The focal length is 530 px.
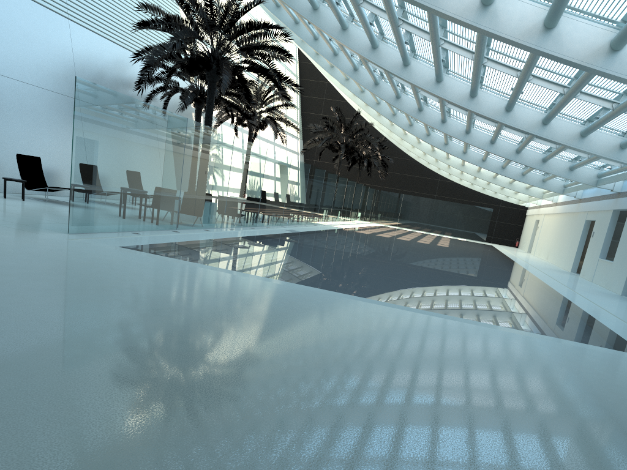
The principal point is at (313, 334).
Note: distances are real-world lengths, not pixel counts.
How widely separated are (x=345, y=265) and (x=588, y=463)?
30.4ft

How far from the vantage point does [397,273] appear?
12.6 metres

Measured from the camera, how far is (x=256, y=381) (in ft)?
13.0

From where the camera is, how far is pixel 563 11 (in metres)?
7.04

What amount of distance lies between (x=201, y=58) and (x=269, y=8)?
7.13 metres

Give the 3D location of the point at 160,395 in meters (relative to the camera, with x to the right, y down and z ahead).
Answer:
(-0.98, 0.39, 3.42)

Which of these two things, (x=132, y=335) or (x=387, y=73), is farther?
(x=387, y=73)

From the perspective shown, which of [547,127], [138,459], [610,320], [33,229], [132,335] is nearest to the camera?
[138,459]

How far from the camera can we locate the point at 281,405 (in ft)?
11.8

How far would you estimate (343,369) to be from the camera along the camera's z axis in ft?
15.0

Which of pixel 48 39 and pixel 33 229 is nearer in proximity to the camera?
pixel 33 229

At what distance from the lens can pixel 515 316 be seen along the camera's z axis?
919cm

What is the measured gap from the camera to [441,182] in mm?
43229

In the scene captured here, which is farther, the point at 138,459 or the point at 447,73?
the point at 447,73

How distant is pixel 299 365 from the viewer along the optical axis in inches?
177

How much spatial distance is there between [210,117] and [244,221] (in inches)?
129

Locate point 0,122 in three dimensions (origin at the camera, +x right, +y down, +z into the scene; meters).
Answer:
(-8.92, -6.03, 15.20)

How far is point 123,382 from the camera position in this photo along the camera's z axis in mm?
3537

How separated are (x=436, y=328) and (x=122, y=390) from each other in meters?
4.48

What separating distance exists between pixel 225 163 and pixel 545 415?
1295 centimetres

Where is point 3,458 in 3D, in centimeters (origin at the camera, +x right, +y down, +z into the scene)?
(-142, 57, 245)

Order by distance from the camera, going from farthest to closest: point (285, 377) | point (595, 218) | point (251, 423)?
point (595, 218) → point (285, 377) → point (251, 423)

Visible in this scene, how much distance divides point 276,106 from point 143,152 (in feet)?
57.7
